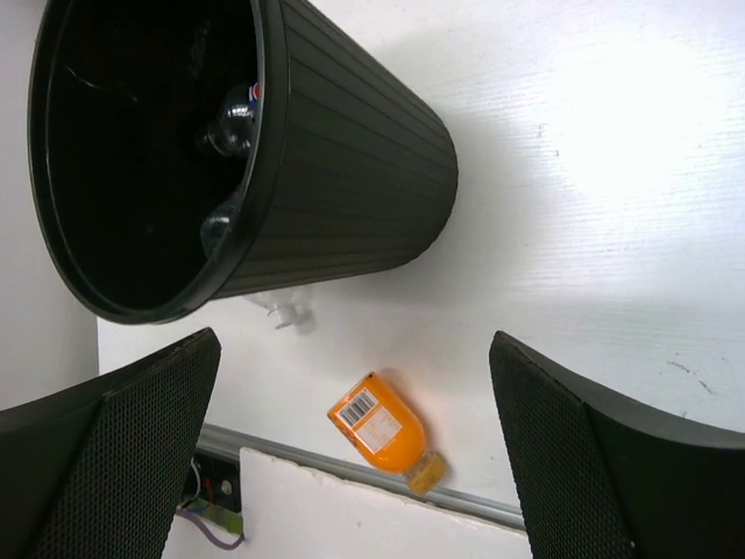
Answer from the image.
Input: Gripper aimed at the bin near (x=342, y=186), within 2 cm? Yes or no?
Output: No
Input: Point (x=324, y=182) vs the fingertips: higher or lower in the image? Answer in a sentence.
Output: In the image, point (x=324, y=182) appears higher than the fingertips.
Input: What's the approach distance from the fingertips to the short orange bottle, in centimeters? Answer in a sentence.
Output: The short orange bottle lies ahead of the gripper tips, along the gripper axis, by 8.8 cm.
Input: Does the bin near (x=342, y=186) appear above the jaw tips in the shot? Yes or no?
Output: Yes.
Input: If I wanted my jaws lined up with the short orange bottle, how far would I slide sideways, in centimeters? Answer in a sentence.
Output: Measured left/right from the fingertips, the short orange bottle sits 0.7 cm to the right.
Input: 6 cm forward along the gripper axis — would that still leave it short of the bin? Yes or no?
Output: Yes
